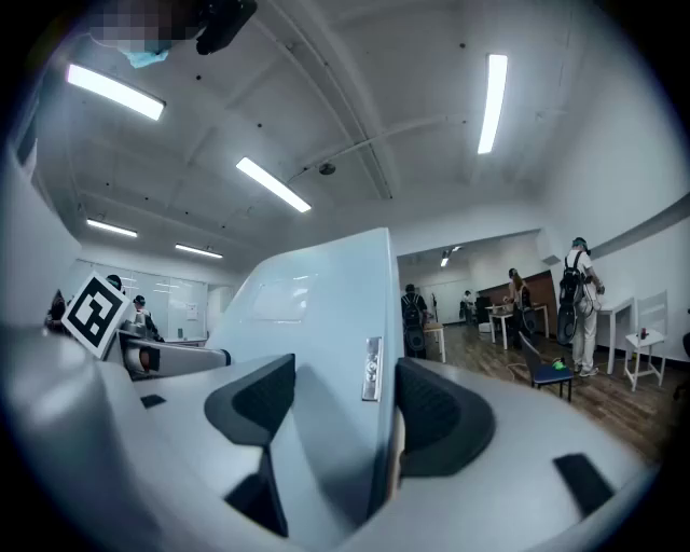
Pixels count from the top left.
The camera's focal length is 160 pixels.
Input: Which is farther from the spot the photo was taken from, the point at (441, 243) or the point at (233, 212)?
a) the point at (441, 243) b) the point at (233, 212)
Output: b
Input: Which is farther from the spot the photo was taken from, the point at (256, 175) or the point at (228, 220)?
a) the point at (256, 175) b) the point at (228, 220)
Output: b
Input: Which is farther from the spot the photo was taken from, the point at (268, 221) or the point at (277, 139)?
a) the point at (268, 221) b) the point at (277, 139)
Output: a
Input: In this picture, how far from the camera is the point at (295, 161)?
a) 10.60 meters b) 2.37 meters c) 6.43 meters d) 3.90 meters
Output: b
Input: Estimate the distance that separates the point at (228, 220) and the point at (256, 175).
a) 2.90 meters b) 5.72 meters
Output: a
Input: Not the pixel distance, the real one: how far is the point at (277, 139) from the point at (295, 161)?
a) 0.34 meters b) 0.50 meters
Output: b
